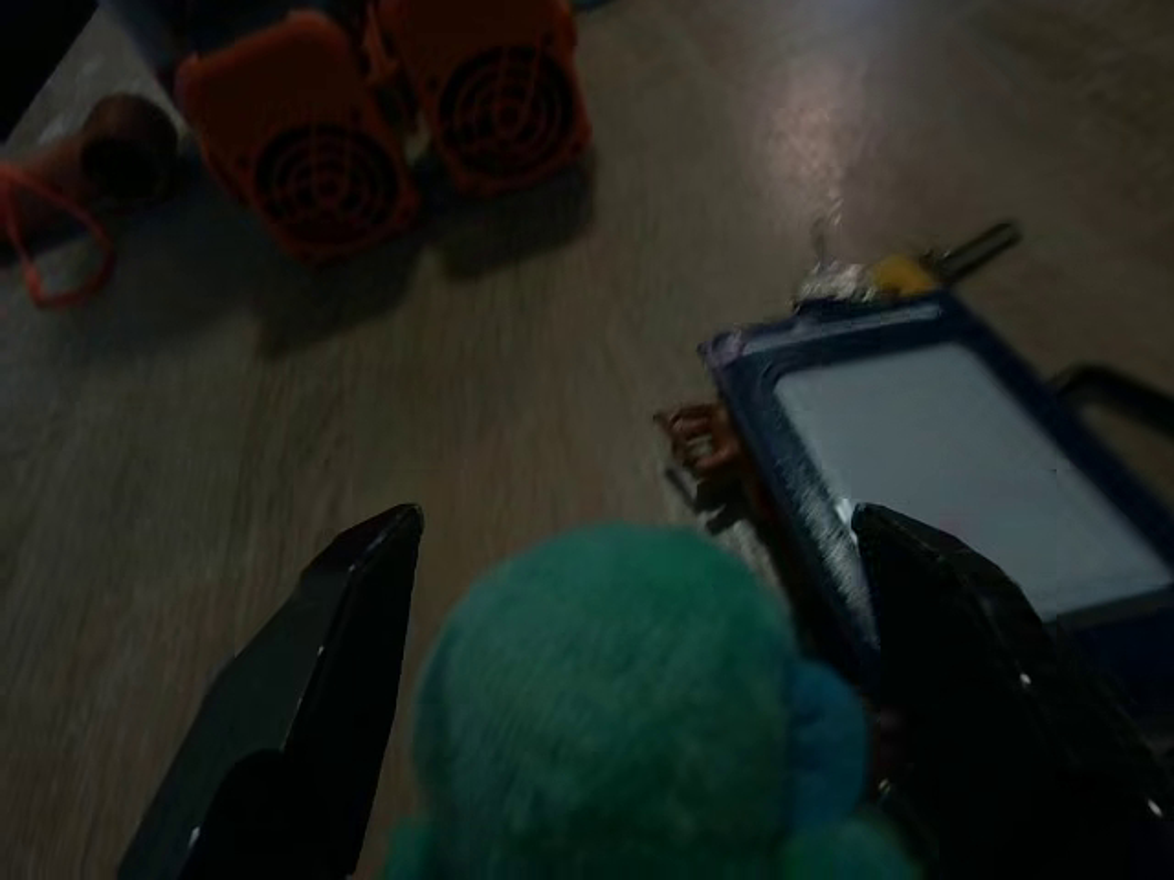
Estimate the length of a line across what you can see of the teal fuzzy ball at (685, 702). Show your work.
Physical span ≈ 6.4 cm
Edge pixels: (417, 702), (859, 702)
Span in the image = 859 - 417 = 442 px
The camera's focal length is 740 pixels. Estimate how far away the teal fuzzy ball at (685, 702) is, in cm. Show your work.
Depth = focal length × physical span / span in the image = 740 × 6.4 / 442 = 10.7 cm
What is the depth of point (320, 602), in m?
0.081
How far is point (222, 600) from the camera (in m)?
0.211
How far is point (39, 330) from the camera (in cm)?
33.3
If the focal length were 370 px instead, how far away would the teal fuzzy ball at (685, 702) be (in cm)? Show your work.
Depth = focal length × physical span / span in the image = 370 × 6.4 / 442 = 5.4 cm
